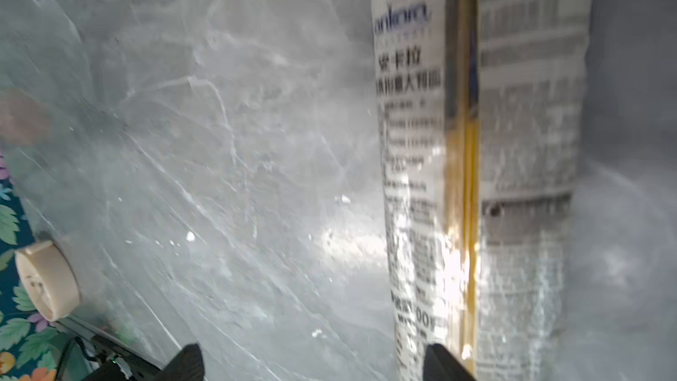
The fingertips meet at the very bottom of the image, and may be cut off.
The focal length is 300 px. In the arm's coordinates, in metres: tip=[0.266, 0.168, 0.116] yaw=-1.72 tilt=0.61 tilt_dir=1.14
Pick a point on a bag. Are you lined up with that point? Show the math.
Bag: at (479, 162)
Going straight down, the gripper lands at: (391, 250)
Error right in the image ≈ 0.034 m
Error up in the image ≈ 0.051 m
Image right, in the arm's axes = (cos(yaw), sin(yaw)) = (cos(-1.72), sin(-1.72)) = (-0.149, -0.989)
Image up, in the arm's axes = (-sin(yaw), cos(yaw)) = (0.989, -0.149)
Move = error right × image right + error up × image up = 0.034 × (-0.149, -0.989) + 0.051 × (0.989, -0.149) = (0.045, -0.041) m
Target = tip + move = (0.266, 0.168) + (0.045, -0.041) = (0.311, 0.127) m
Length of the move = √(0.045² + (-0.041)²) = 0.061 m
Lined up (within 0.02 m)? 0.061 ≥ 0.02, so no
